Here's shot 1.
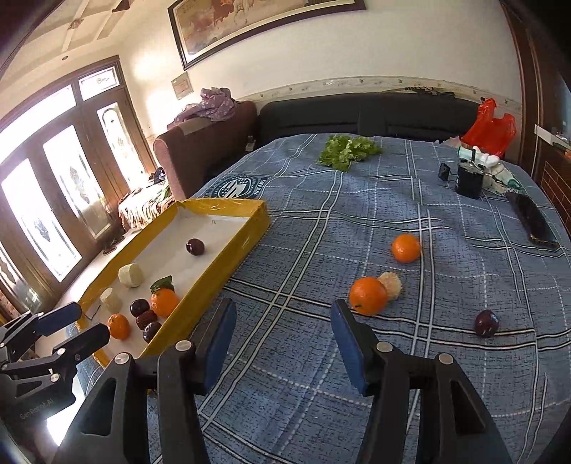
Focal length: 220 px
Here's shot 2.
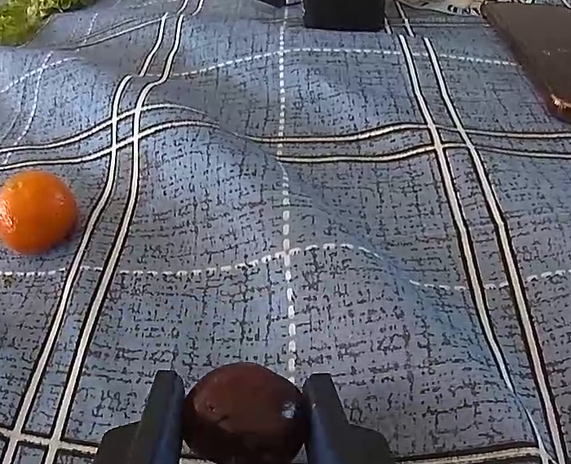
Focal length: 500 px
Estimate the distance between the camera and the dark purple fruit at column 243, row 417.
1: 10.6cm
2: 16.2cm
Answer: 1: 10.6cm
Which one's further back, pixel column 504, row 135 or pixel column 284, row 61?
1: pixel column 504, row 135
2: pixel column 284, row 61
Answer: 2: pixel column 284, row 61
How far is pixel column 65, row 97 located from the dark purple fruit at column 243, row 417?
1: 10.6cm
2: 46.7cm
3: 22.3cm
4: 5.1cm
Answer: 3: 22.3cm
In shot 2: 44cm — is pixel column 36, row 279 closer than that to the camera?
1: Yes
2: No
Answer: 1: Yes
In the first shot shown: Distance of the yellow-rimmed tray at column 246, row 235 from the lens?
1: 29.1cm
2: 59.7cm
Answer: 1: 29.1cm
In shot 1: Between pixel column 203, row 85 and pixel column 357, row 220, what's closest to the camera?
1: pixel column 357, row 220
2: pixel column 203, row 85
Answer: 1: pixel column 357, row 220
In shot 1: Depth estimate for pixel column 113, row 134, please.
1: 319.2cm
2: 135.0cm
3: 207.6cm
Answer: 3: 207.6cm
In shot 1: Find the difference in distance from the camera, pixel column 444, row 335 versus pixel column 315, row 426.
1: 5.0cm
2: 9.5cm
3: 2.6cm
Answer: 3: 2.6cm
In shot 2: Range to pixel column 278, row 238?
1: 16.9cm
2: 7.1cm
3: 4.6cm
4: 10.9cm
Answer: 1: 16.9cm
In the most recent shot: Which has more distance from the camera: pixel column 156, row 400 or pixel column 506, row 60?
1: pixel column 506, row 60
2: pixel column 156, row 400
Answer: 1: pixel column 506, row 60
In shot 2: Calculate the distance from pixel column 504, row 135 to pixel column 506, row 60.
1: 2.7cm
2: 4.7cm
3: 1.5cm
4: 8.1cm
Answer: 4: 8.1cm
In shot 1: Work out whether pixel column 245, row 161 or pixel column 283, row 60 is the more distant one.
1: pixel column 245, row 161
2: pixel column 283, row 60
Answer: 2: pixel column 283, row 60
